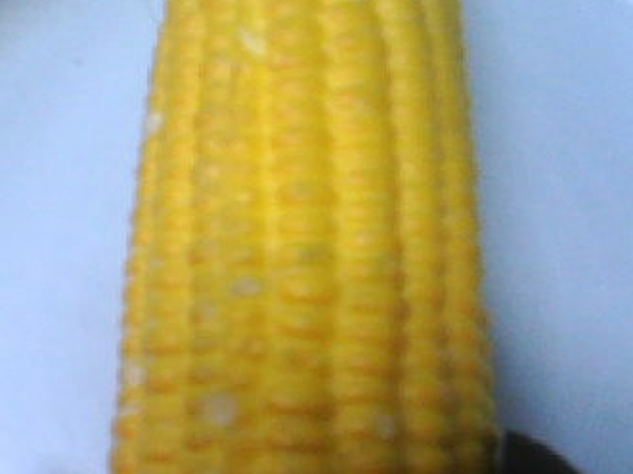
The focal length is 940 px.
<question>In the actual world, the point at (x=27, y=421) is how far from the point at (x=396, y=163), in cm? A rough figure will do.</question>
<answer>Roughly 7 cm</answer>
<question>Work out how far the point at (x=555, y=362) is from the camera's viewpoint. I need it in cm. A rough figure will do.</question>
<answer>Roughly 16 cm</answer>
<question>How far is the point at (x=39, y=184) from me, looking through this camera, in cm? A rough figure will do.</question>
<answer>Roughly 16 cm</answer>
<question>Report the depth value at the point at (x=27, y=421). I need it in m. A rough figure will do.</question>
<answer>Roughly 0.15 m</answer>
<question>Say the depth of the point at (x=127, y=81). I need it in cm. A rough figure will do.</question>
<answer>Roughly 17 cm</answer>
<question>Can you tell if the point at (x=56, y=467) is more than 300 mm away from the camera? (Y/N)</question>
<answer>N</answer>
